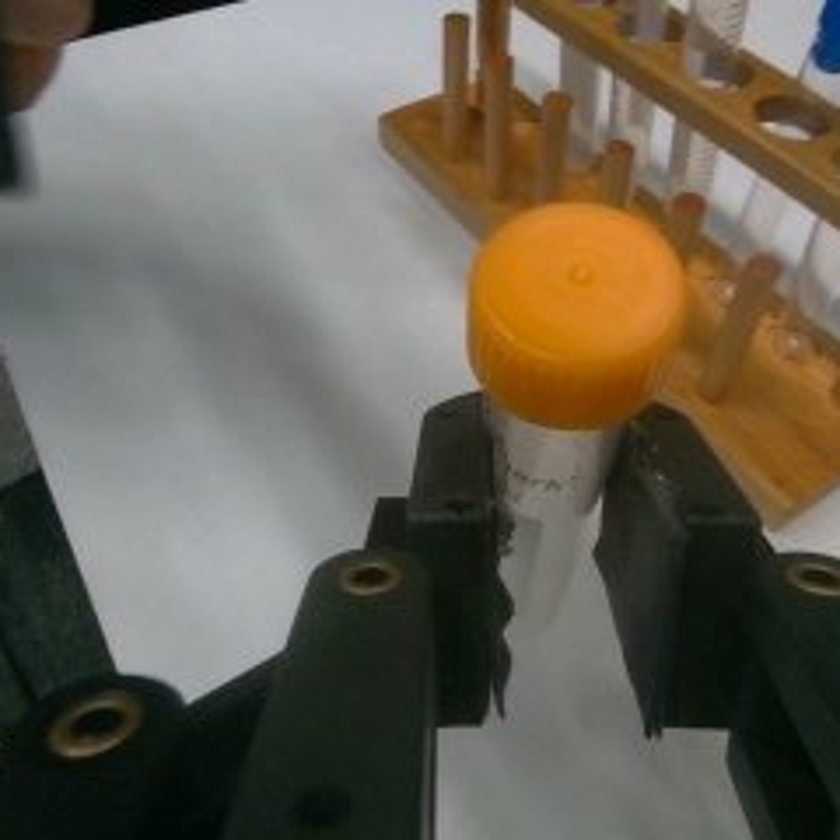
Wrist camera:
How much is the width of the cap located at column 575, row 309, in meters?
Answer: 0.016 m
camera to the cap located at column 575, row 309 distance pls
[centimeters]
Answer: The depth is 5.6 cm.
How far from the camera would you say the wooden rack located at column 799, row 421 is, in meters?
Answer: Looks like 0.243 m.
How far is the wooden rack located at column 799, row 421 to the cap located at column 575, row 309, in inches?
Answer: Around 8.3 in.
